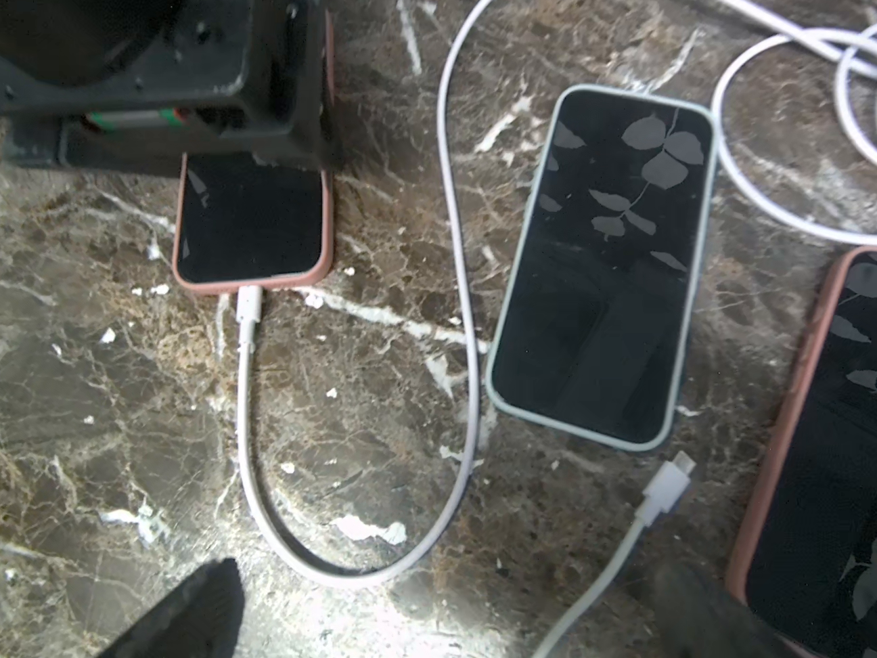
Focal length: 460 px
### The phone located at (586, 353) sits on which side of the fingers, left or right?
Right, as far as I can tell.

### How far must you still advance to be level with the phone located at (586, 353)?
About 9.6 centimetres, forward only.

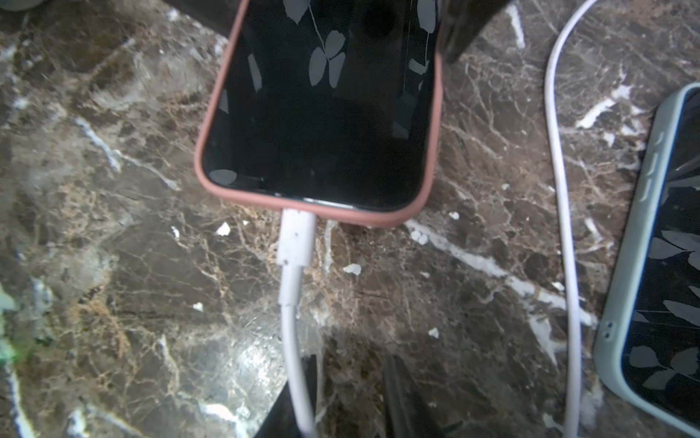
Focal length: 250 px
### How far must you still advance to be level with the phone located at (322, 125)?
About 2.4 centimetres, forward only.

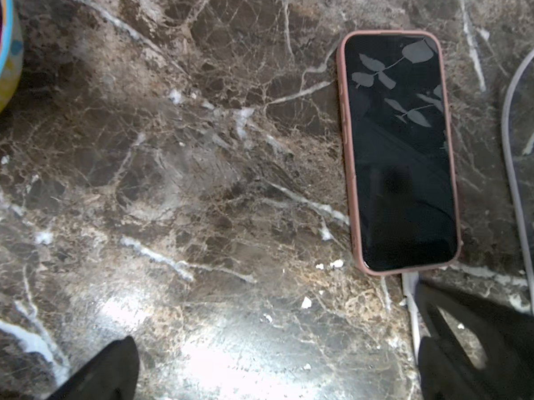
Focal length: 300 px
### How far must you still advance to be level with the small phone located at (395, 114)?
About 13.1 centimetres, forward only.

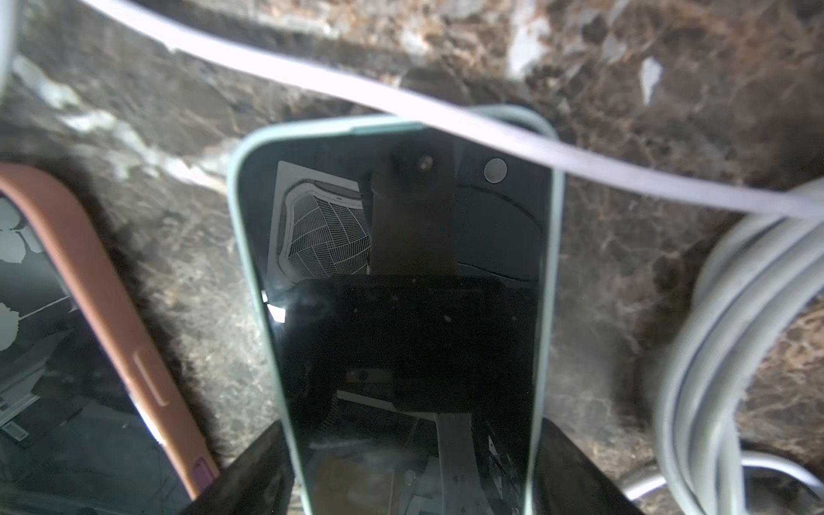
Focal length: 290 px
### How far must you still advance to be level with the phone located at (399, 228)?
About 0.5 centimetres, forward only.

